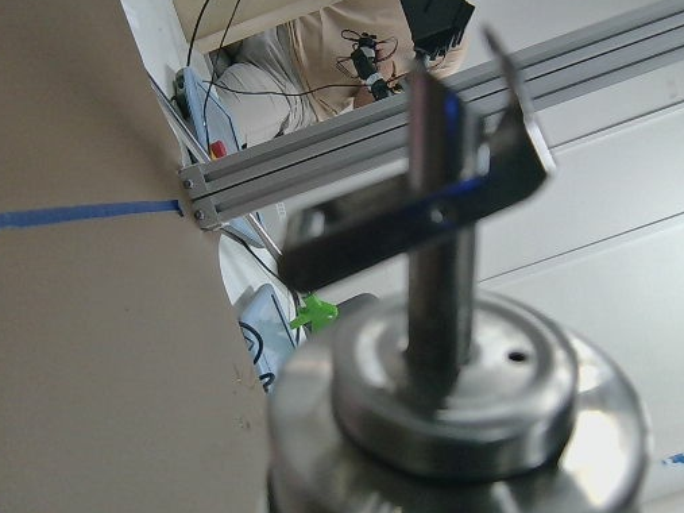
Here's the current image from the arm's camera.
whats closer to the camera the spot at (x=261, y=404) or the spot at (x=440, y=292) the spot at (x=440, y=292)
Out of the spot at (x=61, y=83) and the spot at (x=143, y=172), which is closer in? the spot at (x=61, y=83)
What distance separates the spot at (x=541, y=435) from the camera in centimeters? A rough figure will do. 14 centimetres
